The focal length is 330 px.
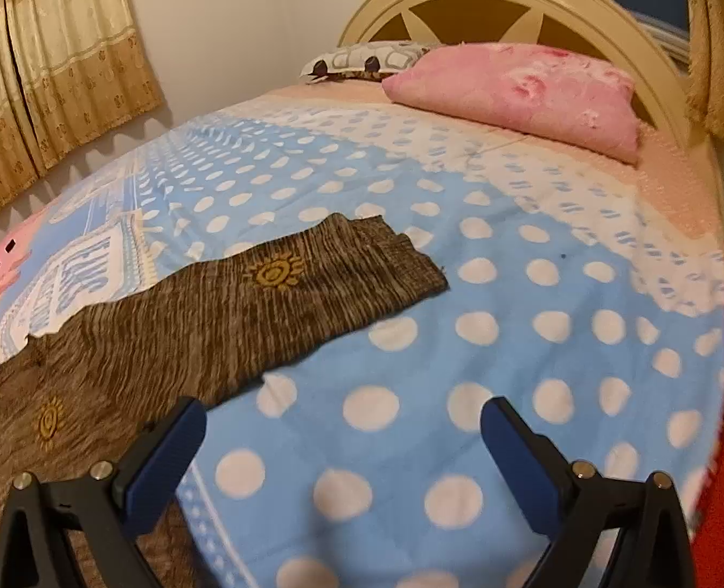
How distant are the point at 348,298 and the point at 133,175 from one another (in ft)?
2.34

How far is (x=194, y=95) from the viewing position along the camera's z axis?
154.2 cm

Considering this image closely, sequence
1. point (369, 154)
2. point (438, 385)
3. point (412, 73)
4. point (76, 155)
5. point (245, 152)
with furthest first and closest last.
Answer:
point (76, 155)
point (412, 73)
point (245, 152)
point (369, 154)
point (438, 385)

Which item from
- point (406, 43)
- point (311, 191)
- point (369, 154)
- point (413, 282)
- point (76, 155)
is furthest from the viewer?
point (76, 155)

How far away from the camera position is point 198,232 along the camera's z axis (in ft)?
1.10

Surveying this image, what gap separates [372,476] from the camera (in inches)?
5.79

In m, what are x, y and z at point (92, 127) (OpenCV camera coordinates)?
(-1.469, -0.958, 1.192)

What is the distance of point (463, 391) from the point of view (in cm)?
17.4

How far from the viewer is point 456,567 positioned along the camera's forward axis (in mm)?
113

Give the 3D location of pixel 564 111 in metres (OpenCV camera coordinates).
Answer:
(0.347, -0.310, 0.418)

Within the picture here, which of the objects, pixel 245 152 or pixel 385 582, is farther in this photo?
pixel 245 152

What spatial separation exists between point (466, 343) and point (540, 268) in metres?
0.10

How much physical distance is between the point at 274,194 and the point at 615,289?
0.37 meters

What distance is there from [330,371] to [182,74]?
209.2cm

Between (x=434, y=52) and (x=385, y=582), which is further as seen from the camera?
(x=434, y=52)

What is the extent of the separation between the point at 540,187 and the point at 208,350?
1.220ft

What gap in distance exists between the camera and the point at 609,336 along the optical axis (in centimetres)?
18.5

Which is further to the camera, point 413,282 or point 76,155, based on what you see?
point 76,155

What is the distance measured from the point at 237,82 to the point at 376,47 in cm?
124.1

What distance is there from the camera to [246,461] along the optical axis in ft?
0.51

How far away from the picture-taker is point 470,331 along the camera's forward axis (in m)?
0.20

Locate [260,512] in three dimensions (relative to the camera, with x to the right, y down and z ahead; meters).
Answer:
(-0.050, 0.112, 0.136)

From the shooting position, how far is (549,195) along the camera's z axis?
313 mm
